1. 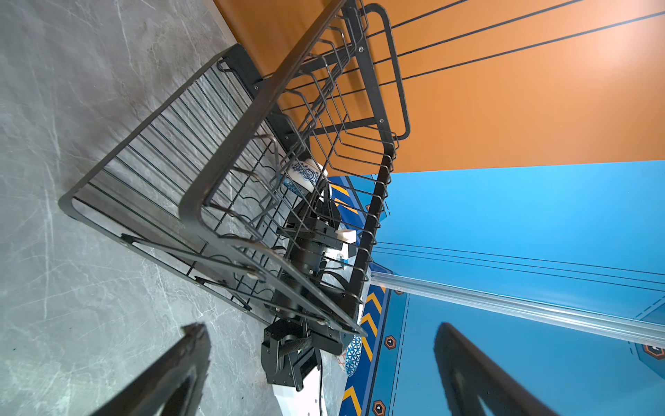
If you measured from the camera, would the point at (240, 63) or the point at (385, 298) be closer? the point at (240, 63)
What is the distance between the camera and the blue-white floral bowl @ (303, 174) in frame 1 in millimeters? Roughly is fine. ~400 mm
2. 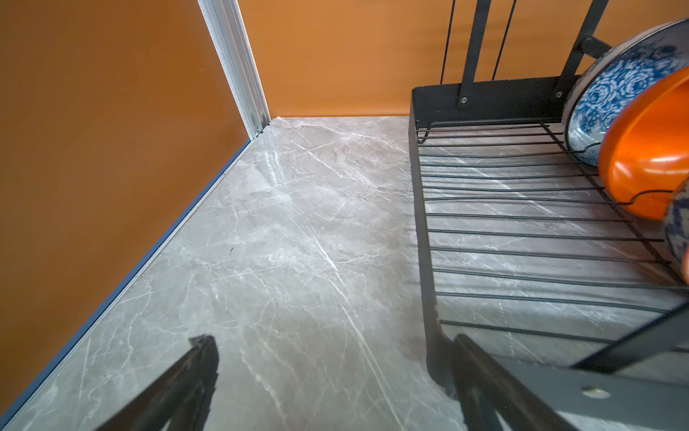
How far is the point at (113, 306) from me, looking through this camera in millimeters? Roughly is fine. ~215 mm
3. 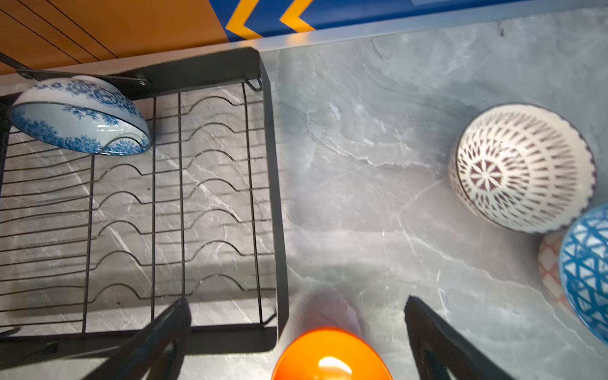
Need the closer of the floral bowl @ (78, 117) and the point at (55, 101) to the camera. the point at (55, 101)
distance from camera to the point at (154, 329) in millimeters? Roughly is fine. ~73 mm
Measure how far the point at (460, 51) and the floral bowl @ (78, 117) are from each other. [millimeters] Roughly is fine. ~494 mm
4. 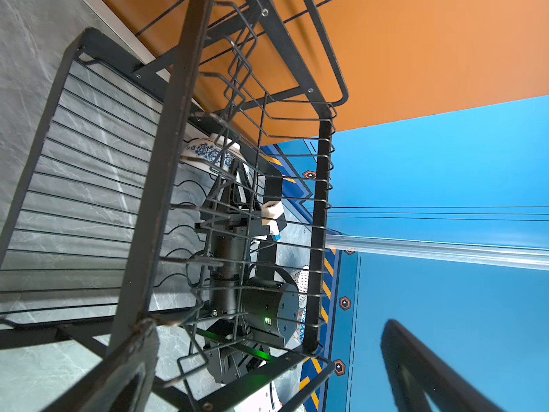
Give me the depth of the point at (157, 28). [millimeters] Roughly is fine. ~331 mm
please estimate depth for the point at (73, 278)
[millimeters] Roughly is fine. ~271 mm
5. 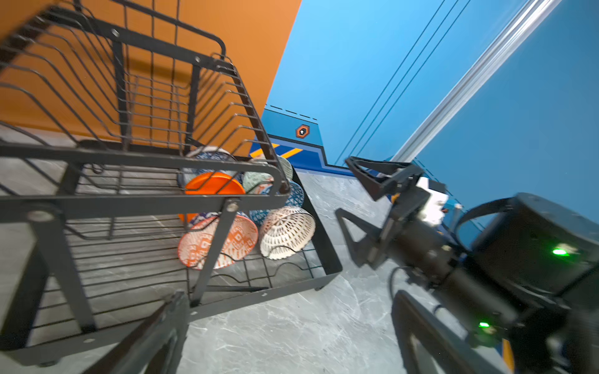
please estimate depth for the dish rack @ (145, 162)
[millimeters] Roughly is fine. ~114 mm
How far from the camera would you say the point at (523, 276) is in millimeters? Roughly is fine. ~157 mm
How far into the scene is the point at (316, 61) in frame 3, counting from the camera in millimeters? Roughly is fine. ~302 mm
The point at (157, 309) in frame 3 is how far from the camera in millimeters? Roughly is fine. ~269 mm
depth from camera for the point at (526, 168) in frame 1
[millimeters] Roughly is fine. ~425 mm
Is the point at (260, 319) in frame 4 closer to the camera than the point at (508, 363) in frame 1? yes
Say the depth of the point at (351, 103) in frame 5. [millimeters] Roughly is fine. ~605 mm
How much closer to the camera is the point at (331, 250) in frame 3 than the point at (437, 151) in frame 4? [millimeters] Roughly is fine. 162 mm
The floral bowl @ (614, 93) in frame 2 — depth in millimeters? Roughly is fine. ~205 mm
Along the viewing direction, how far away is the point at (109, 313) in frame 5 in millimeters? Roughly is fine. ~269 mm
